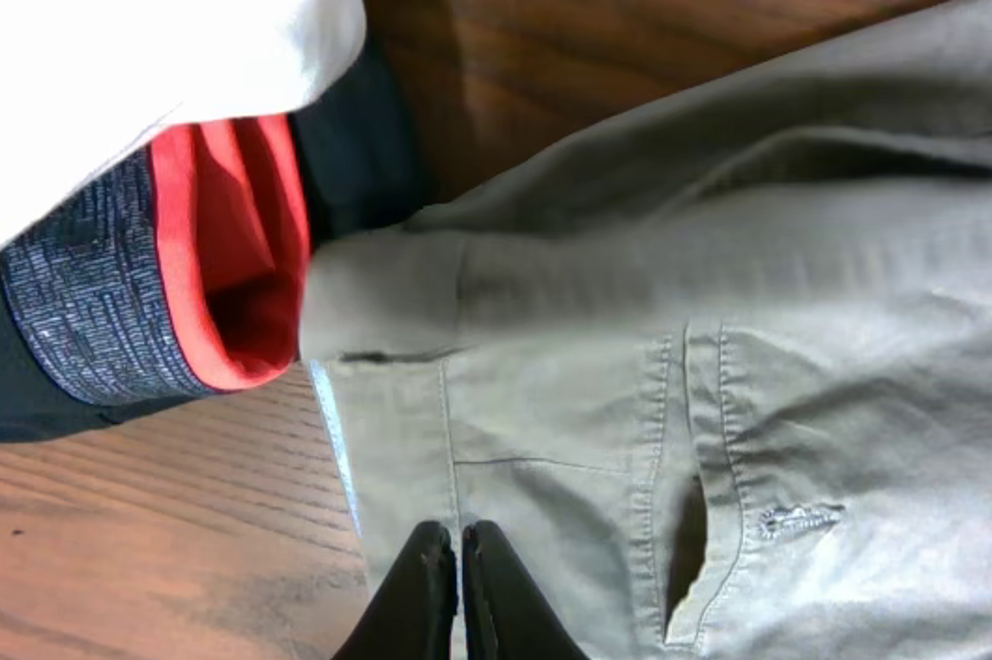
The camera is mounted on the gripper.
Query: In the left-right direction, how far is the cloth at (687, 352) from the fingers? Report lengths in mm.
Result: right: 83 mm
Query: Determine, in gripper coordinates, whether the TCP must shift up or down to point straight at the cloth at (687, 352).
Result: down
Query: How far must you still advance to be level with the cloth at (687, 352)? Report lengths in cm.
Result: 12.3 cm
